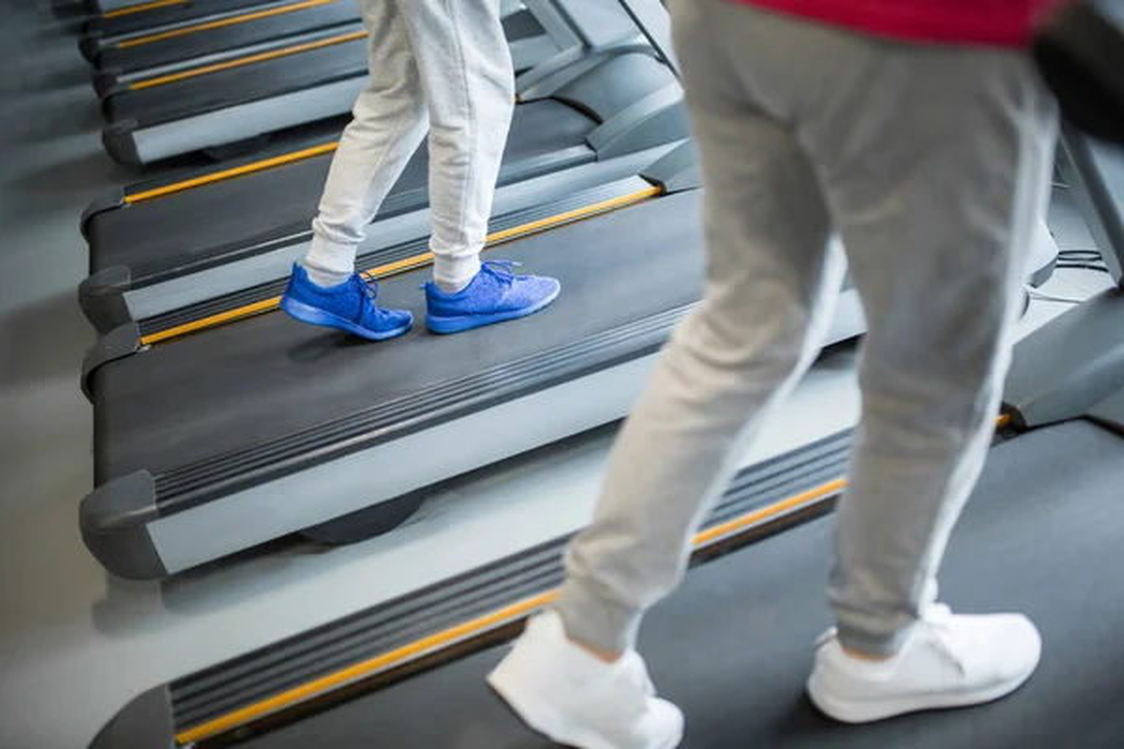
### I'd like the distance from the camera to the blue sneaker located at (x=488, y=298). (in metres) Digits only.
3.08

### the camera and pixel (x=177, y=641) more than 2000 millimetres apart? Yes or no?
Yes

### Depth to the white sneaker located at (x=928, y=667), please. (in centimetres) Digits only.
204

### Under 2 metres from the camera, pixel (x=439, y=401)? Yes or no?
No

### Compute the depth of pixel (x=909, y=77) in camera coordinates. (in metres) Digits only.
1.58

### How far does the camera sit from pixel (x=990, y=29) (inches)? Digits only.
61

